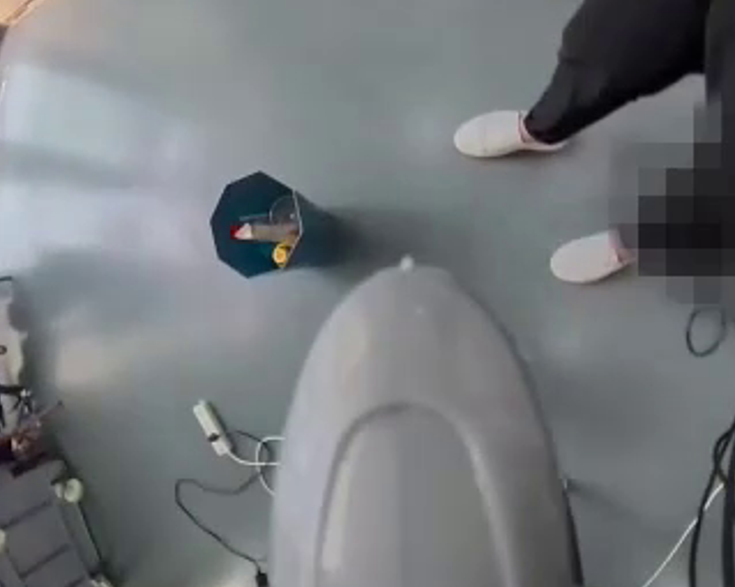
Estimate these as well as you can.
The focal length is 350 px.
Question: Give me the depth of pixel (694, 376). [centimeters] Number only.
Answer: 75

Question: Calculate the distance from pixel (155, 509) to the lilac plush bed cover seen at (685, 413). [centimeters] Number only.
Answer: not in the image

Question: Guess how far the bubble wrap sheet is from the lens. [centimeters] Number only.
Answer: not visible

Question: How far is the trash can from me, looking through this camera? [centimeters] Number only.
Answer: 75

